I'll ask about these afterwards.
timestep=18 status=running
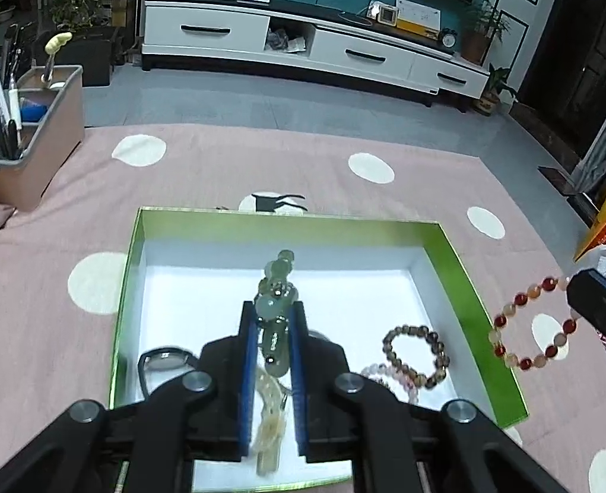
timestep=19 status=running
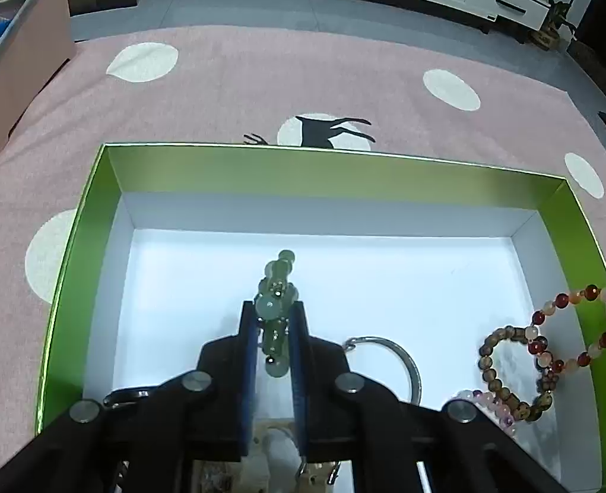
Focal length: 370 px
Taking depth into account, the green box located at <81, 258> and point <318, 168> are 0.112 m apart.
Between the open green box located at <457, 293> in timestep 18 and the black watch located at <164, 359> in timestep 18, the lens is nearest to the black watch.
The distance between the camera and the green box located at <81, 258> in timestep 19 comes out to 0.126 m.
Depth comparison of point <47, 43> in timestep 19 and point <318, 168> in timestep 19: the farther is point <47, 43> in timestep 19.
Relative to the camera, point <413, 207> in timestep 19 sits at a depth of 0.203 m.
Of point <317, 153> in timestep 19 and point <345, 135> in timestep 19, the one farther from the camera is point <345, 135> in timestep 19.
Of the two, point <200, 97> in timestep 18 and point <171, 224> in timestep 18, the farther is point <200, 97> in timestep 18.
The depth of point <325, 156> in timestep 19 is 0.162 m.
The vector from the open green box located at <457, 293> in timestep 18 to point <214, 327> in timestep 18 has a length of 0.213 m.
